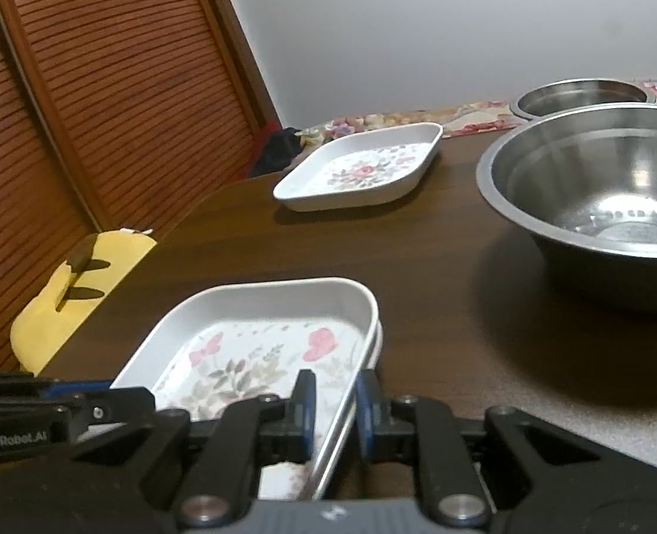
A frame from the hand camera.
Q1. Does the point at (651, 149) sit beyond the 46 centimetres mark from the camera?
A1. no

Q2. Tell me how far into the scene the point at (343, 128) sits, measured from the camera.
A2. 143.4 centimetres

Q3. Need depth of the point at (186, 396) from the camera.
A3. 20.2 centimetres

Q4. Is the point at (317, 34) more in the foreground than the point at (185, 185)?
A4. no

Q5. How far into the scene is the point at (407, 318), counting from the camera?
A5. 22.8 centimetres

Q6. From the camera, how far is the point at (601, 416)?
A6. 13.6 centimetres

